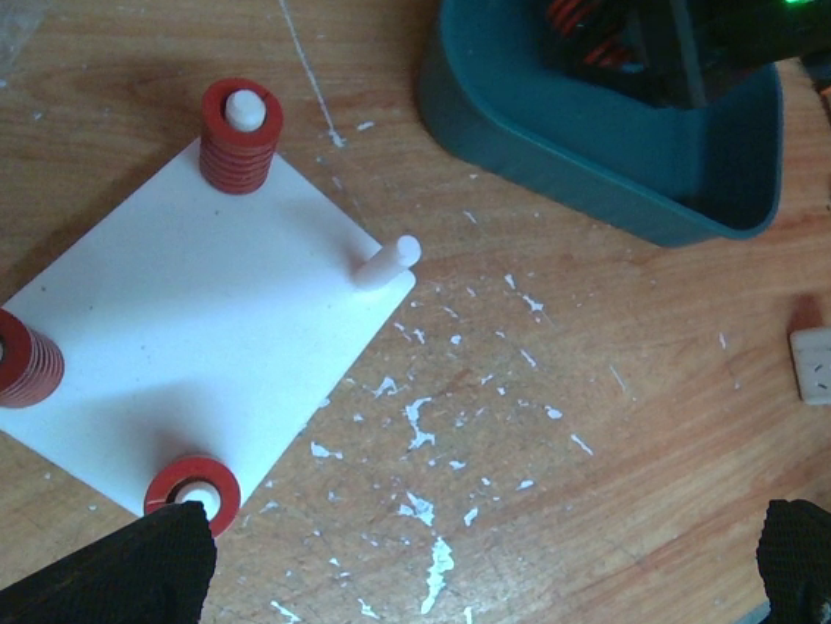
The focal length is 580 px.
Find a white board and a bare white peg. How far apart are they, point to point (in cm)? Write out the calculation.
White board: at (191, 335), depth ≈ 24.5 cm
Bare white peg: at (385, 266), depth ≈ 24.2 cm
Offset in the image plane ≈ 8.9 cm
Depth offset = 24.5 − 24.2 = 0.3 cm
Distance = √(offset in the image plane² + depth offset²) = √(8.9² + 0.3²) = 8.9 cm
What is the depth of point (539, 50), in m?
0.376
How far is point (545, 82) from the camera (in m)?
0.373
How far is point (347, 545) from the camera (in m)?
0.274
